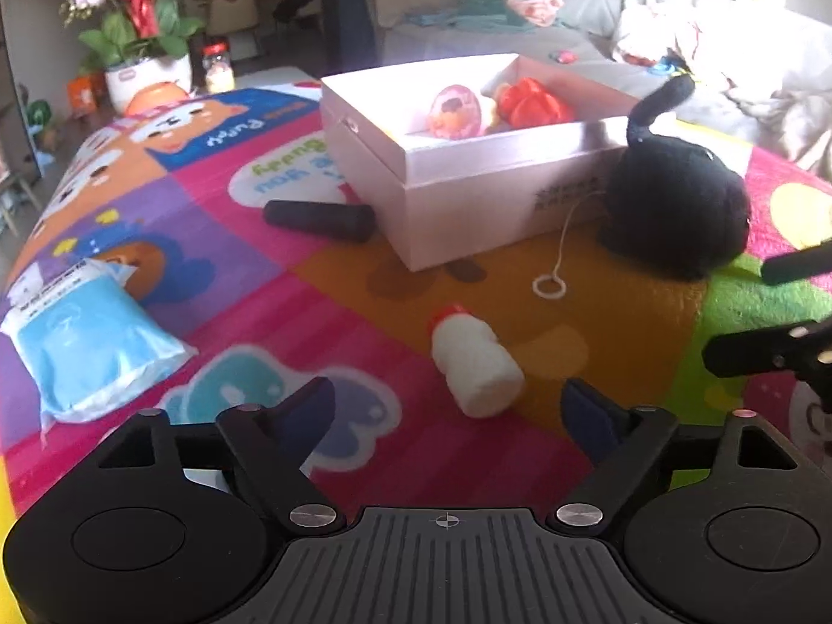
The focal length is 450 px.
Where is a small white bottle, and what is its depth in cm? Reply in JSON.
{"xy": [474, 369], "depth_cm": 15.4}
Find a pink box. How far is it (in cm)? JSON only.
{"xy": [479, 177], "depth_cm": 21.6}
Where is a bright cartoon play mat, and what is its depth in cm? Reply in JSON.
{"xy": [336, 312], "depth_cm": 21.3}
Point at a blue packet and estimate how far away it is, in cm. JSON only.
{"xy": [90, 341], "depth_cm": 13.8}
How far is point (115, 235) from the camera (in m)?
0.262
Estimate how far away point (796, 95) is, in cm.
76.6
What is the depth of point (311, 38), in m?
3.356
